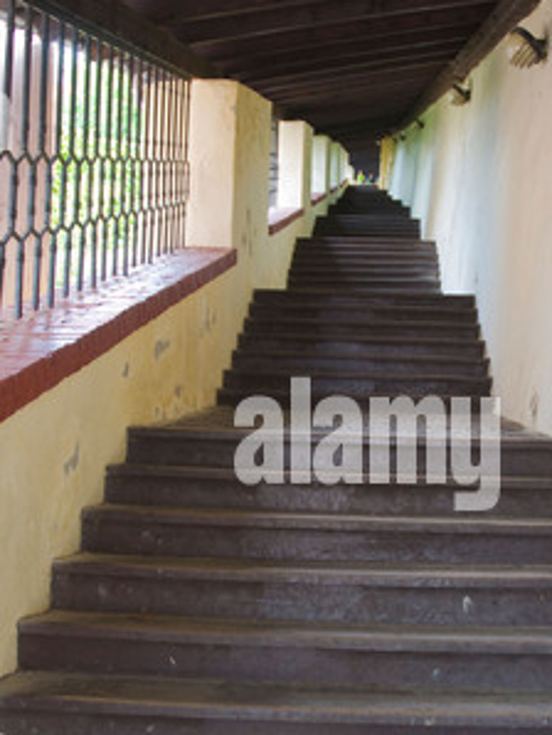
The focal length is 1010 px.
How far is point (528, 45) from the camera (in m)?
5.055
